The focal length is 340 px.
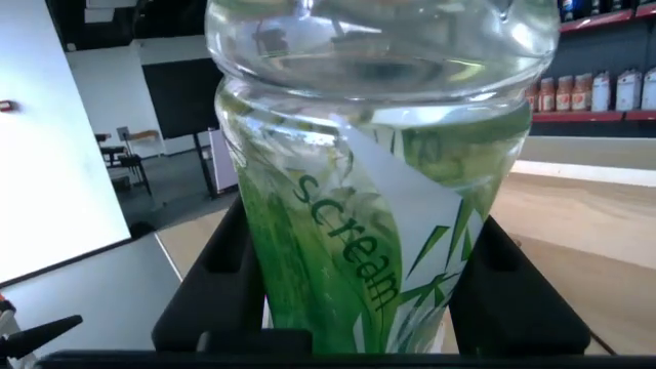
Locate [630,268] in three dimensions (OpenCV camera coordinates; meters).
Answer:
(0.372, 0.103, 0.403)

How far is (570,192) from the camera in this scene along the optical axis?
457mm

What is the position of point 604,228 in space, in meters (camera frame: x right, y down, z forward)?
(0.368, 0.059, 0.437)

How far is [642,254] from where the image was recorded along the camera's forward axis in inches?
16.32

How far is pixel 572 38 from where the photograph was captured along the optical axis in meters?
1.861

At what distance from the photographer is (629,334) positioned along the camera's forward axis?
0.315 metres

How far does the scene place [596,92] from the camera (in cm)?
169.8

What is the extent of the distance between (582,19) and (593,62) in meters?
0.310

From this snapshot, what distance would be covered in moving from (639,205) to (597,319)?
16.3 cm

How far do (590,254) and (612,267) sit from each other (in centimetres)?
3.6

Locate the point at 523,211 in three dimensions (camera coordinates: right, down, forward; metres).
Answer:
(0.312, 0.044, 0.525)

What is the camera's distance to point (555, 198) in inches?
18.81

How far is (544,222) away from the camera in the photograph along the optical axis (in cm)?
50.3

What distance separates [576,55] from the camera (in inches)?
74.03

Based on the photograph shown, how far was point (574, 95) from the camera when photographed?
1.766m
